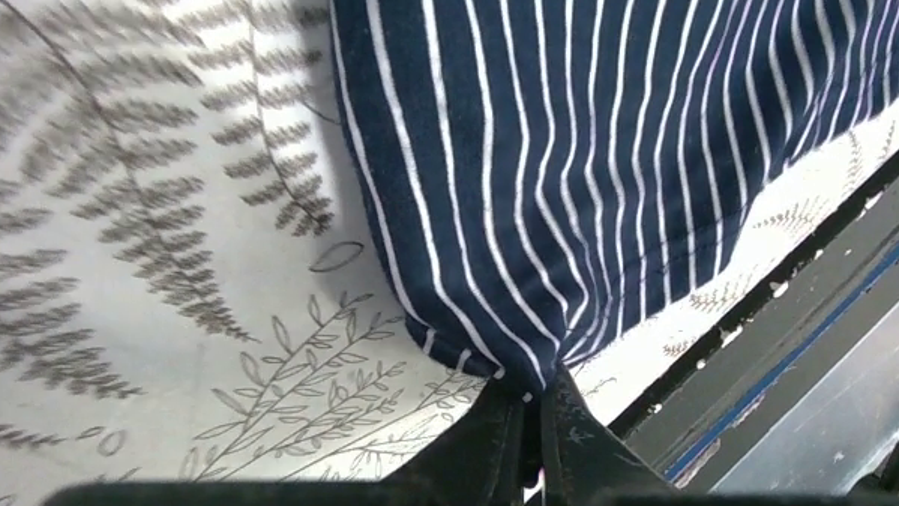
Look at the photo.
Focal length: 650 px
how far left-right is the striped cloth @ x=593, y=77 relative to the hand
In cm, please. right: 1.2
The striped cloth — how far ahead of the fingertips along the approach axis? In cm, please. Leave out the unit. 2.6
